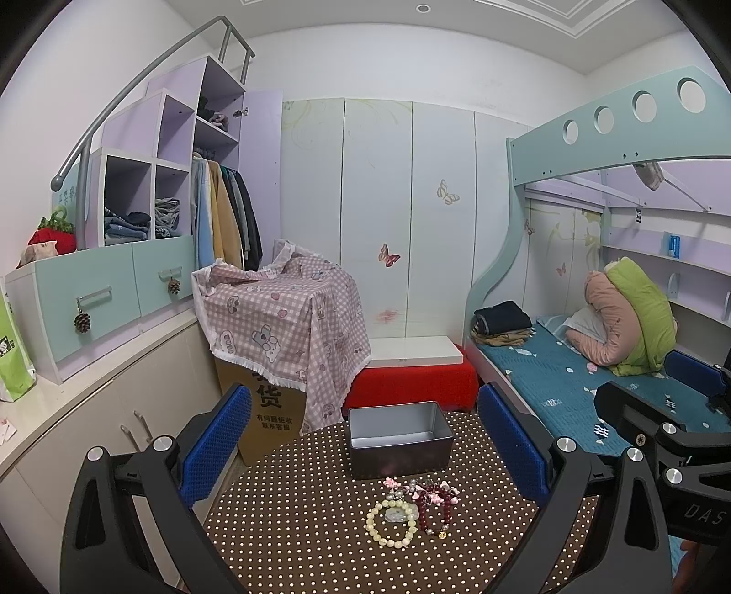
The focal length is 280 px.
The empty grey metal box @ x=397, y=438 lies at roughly 17 in from the camera.
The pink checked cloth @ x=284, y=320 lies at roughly 35 in from the camera.
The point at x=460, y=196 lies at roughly 61 in from the camera.
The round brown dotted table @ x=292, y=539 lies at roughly 10 in from the camera.
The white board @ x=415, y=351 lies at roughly 61 in from the camera.
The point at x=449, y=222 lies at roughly 62 in from the camera.
